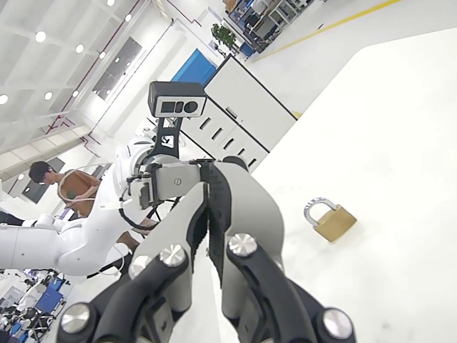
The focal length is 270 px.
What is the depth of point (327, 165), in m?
0.45
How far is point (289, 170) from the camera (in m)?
0.55
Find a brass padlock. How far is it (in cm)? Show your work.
Position in the image: (337, 220)
Edges: (316, 231), (338, 205)
Size in the image = sqrt((338 - 316)^2 + (231 - 205)^2) = 34 px
Physical size: about 4.2 cm
Distance from the camera = focal length * physical size / size in the image = 270 * 4.2 / 34 = 33.4 cm
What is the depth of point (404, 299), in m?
0.23
